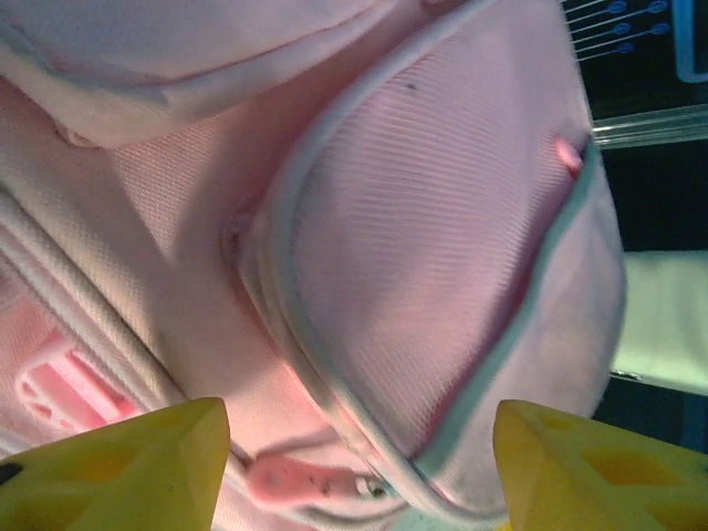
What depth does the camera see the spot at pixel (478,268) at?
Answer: 14.0 centimeters
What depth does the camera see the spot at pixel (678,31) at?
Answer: 53.4 centimeters
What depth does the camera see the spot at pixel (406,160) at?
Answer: 11.9 centimeters
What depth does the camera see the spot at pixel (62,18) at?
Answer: 7.1 centimeters
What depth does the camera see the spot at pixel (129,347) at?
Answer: 9.3 centimeters
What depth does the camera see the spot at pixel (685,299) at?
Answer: 39.7 centimeters
